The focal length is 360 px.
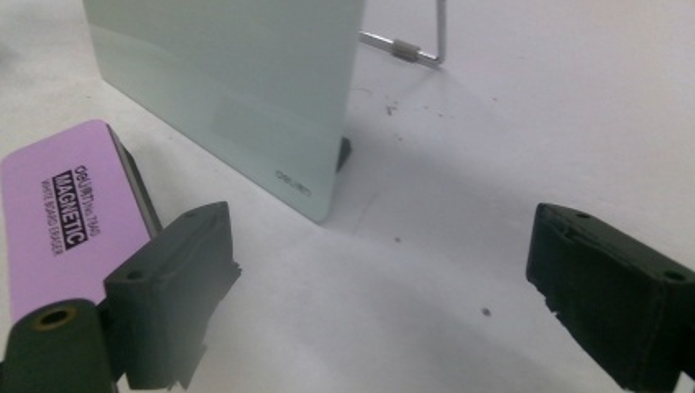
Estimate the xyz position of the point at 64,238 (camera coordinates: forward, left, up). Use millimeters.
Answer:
(141, 112, -17)

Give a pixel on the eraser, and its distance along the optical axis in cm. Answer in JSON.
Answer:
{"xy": [63, 213], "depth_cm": 14.8}

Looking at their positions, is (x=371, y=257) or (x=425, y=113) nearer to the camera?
(x=371, y=257)

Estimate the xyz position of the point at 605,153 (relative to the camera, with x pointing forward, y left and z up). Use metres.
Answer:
(0.184, -0.135, 0.022)

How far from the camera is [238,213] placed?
17.7 cm

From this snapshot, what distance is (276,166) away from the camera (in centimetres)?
17.1

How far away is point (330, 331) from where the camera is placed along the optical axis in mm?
140

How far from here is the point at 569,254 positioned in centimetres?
8.0

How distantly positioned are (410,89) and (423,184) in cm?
7.6

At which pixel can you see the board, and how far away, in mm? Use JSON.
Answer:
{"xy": [228, 90], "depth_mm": 171}

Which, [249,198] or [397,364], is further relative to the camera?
[249,198]

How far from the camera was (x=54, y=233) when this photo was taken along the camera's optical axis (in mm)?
142

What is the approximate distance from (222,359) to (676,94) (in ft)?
0.912

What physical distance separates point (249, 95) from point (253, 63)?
1.5 centimetres

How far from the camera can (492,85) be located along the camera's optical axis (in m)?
0.221

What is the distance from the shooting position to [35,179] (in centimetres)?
16.1

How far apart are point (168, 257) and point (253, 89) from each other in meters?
0.108

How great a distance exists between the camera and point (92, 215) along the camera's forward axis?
14.7 cm

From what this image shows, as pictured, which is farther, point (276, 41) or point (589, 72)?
point (589, 72)
